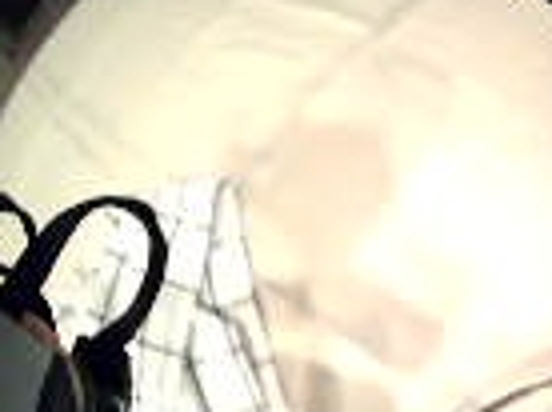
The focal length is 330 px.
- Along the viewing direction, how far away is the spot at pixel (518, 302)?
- 7.8 inches
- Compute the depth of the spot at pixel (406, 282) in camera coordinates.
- 9.2 inches
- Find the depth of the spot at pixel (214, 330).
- 10.5 inches
